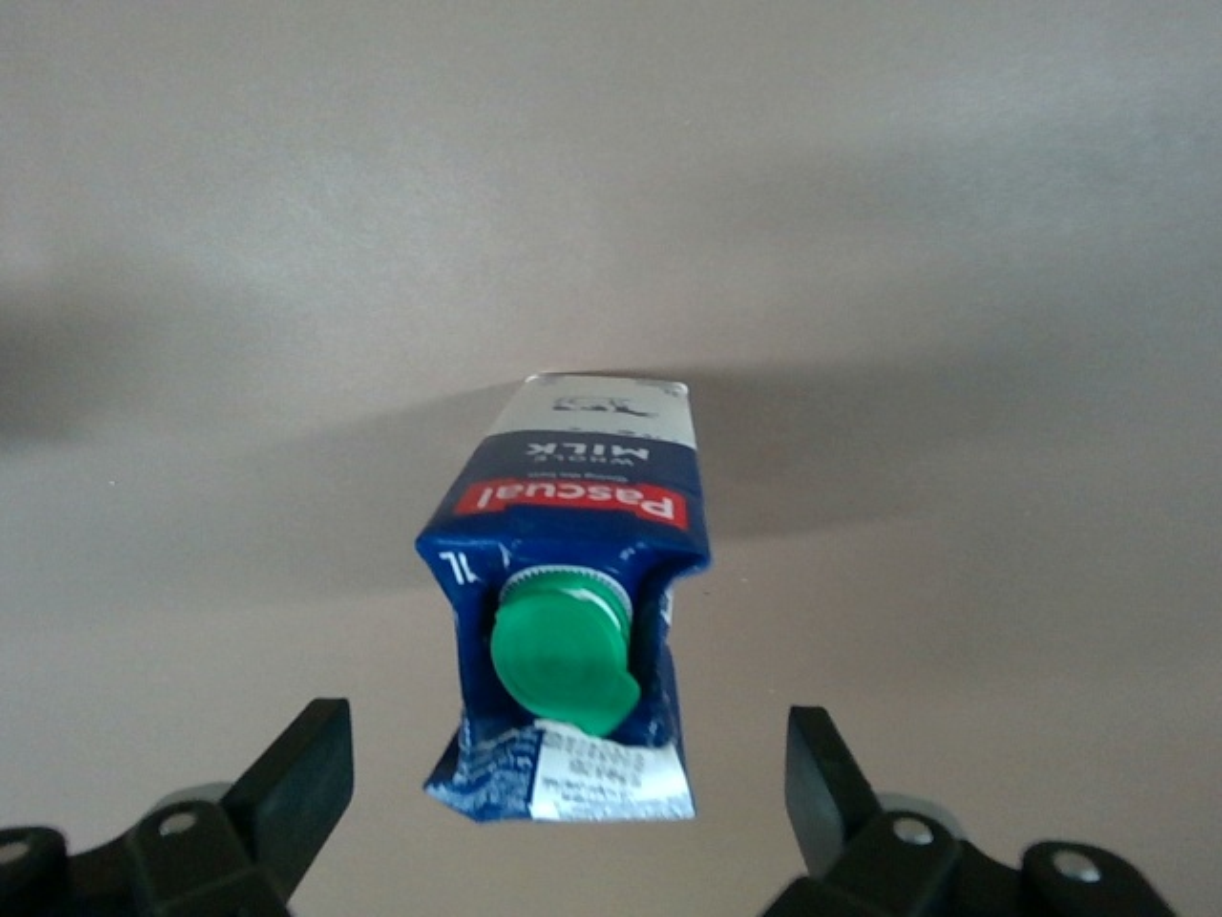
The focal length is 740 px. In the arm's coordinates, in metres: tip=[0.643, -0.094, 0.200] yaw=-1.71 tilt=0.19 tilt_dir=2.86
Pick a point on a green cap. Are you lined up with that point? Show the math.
Green cap: at (562, 625)
Where the gripper would land: (571, 739)
Offset right in the picture: about 0.000 m
Offset up in the picture: about 0.031 m
Picture right, in the arm's axes = (cos(yaw), sin(yaw)) = (cos(-1.71), sin(-1.71)) = (-0.139, -0.990)
Picture up, in the arm's axes = (-sin(yaw), cos(yaw)) = (0.990, -0.139)
Move = offset right * picture right + offset up * picture up = 0.000 * (-0.139, -0.990) + 0.031 * (0.990, -0.139) = (0.031, -0.004) m
New position = tip + move = (0.643, -0.094) + (0.031, -0.004) = (0.674, -0.098) m
Distance to move = sqrt(0.031^2 + (-0.004)^2) = 0.031 m
Lined up (within 0.02 m)? 0.031 >= 0.02, so no
